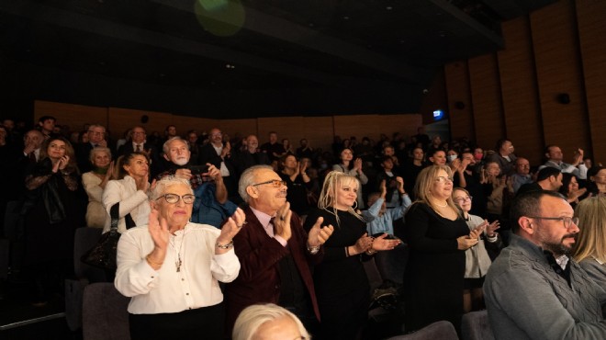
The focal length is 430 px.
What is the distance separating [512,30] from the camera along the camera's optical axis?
8945 mm

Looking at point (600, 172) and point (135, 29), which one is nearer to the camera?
point (600, 172)

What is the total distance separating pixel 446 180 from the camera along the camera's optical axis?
2463mm

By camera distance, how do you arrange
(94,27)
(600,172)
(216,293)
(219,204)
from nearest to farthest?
(216,293)
(219,204)
(600,172)
(94,27)

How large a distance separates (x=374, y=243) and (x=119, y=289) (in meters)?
1.26

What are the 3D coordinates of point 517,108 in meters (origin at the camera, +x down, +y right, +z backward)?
(-1.28, 4.50, -8.95)

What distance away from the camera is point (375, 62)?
10281 millimetres

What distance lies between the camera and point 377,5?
7.45 meters

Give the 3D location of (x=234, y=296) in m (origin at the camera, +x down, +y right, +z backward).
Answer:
(0.55, -0.30, -1.84)

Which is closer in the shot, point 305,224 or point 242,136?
point 305,224

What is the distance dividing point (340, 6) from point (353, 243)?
6.16 meters

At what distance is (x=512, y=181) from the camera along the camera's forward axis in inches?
199

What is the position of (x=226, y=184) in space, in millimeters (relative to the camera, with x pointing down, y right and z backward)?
(146, -787, -4375)

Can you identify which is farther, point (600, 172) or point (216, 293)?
point (600, 172)

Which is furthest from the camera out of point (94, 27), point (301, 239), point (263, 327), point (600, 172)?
point (94, 27)

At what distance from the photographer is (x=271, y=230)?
6.50ft

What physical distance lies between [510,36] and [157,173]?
26.7ft

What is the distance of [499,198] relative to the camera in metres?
4.84

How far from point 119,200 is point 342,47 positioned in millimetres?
7919

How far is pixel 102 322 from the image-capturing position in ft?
6.52

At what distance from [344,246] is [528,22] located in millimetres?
8421

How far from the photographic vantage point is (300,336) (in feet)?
3.76

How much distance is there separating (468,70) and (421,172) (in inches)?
334
